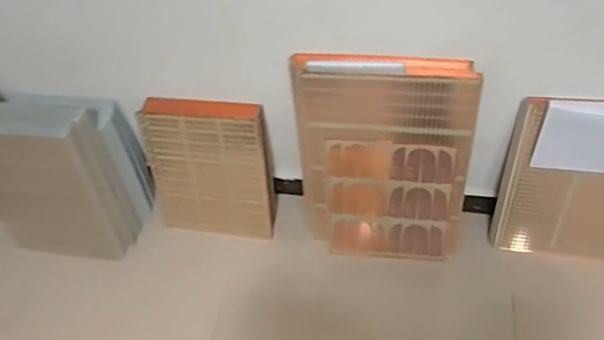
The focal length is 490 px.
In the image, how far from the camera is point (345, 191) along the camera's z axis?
1369mm

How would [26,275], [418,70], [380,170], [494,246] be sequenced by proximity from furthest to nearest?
1. [26,275]
2. [494,246]
3. [380,170]
4. [418,70]

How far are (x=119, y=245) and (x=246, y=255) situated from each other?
0.42m

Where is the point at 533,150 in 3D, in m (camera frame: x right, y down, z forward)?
(0.580, -0.049, 1.211)

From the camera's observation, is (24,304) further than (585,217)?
Yes

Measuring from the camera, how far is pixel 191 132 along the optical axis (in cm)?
141.2

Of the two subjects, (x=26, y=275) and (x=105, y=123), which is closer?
(x=105, y=123)

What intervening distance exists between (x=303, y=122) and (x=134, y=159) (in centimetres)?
59.9

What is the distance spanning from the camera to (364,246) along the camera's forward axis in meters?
1.48

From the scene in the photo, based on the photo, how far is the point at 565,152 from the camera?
1206mm

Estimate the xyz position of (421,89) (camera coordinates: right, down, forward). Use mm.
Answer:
(270, -181, 1098)

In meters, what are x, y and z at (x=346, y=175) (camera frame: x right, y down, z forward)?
(0.121, 0.013, 1.336)

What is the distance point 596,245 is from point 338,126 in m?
0.81

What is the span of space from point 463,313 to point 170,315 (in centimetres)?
113.9

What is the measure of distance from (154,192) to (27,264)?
2.043 feet

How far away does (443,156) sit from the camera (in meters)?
1.22

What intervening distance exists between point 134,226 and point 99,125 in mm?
385

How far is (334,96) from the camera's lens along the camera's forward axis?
116.7 centimetres

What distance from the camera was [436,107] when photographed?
3.687 ft

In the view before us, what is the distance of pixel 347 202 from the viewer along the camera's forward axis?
139.5 centimetres

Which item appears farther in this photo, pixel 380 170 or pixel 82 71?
pixel 82 71

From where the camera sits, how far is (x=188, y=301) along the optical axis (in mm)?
1955

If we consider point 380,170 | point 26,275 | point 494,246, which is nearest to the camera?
point 380,170
